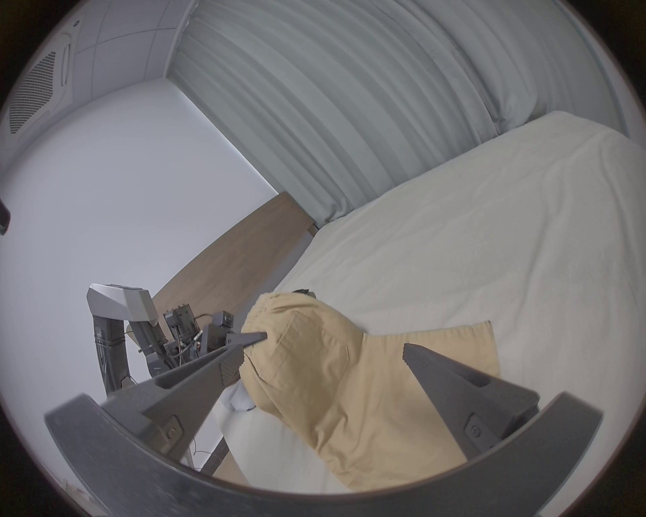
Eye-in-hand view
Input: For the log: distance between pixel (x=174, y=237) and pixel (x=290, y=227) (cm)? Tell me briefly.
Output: The estimated distance from pixel (x=290, y=227) to pixel (x=174, y=237) is 84.6 centimetres.
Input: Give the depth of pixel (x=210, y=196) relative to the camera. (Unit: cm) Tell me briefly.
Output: The depth of pixel (x=210, y=196) is 108.6 centimetres.
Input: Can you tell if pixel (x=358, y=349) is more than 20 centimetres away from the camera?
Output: Yes.
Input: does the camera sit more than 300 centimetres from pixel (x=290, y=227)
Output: No.
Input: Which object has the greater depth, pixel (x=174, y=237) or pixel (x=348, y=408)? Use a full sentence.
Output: Of pixel (x=174, y=237) and pixel (x=348, y=408), the camera is farther from pixel (x=174, y=237).
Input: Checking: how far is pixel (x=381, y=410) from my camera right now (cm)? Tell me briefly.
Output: In camera coordinates, pixel (x=381, y=410) has a depth of 19.9 centimetres.
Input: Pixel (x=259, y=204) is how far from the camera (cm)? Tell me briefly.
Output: The scene depth at pixel (x=259, y=204) is 133.6 centimetres.
